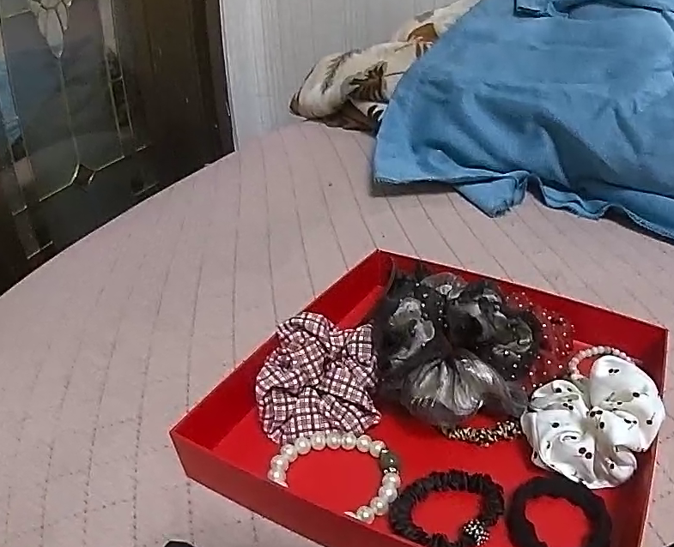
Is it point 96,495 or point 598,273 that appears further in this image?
point 598,273

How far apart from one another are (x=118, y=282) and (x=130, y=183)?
65.2 cm

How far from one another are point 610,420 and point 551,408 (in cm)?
4.1

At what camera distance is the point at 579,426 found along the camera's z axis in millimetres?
251

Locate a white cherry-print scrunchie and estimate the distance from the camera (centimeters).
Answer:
[592, 428], 24.1 centimeters

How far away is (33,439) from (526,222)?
516mm

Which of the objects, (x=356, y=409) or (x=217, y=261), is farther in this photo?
(x=217, y=261)

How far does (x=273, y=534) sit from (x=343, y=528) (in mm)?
45

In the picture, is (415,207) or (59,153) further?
(59,153)

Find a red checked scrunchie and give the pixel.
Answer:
(316,377)

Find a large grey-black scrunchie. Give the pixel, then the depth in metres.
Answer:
(455, 351), 0.287 metres

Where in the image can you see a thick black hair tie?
(557, 521)

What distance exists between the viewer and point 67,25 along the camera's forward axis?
85.4cm

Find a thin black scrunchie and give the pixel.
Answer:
(446,512)

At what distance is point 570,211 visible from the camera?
58.9 cm

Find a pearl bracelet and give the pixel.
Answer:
(334, 463)

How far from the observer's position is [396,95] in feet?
2.352

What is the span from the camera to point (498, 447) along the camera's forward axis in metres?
0.276

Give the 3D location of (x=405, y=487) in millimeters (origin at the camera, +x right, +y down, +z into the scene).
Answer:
(34, 108, 251)

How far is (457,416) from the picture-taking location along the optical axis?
10.85 inches

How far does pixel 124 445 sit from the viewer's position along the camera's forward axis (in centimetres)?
30.7

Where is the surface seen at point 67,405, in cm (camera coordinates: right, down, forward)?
(-20.5, 8.5, 35.1)

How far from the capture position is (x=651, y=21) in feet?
2.026
